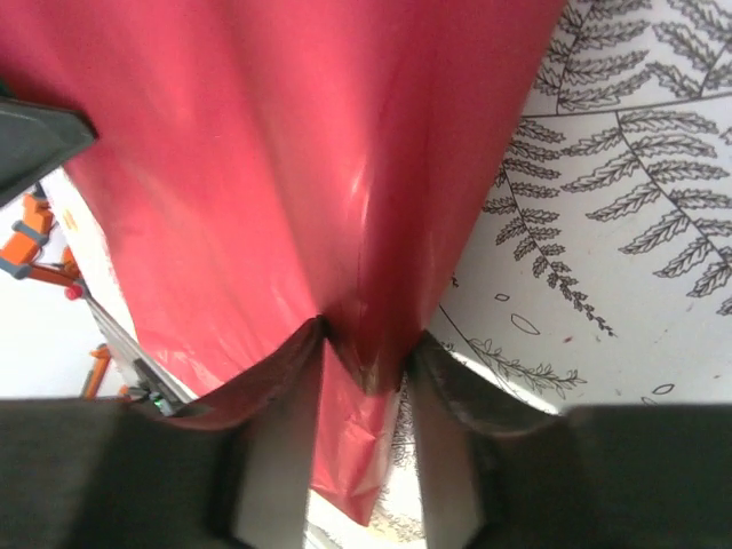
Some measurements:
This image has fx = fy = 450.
**Question:** So is the red paper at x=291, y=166 left of the fingers, or right of them?
**Answer:** left

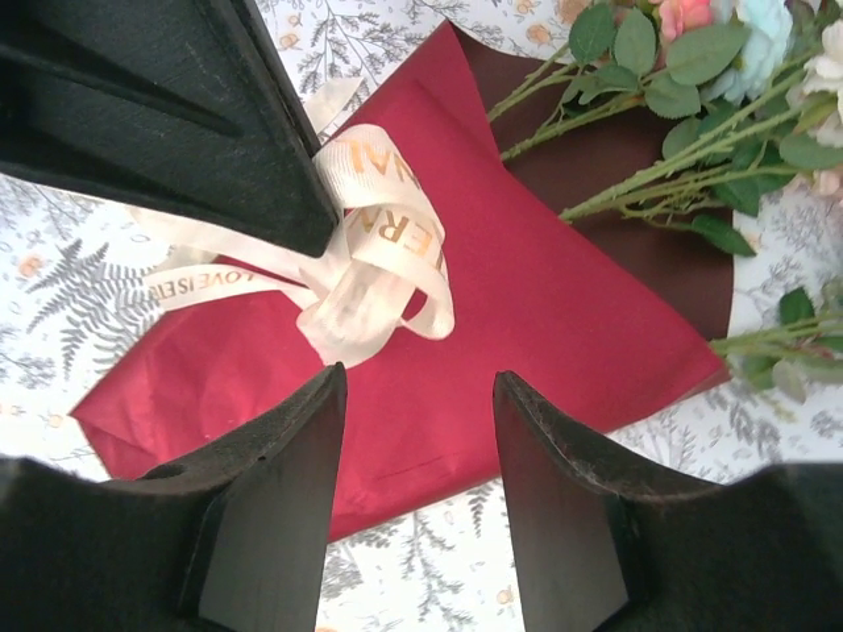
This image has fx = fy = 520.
**Question:** So is the red paper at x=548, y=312 left of the fingers, or right of them?
**Answer:** right

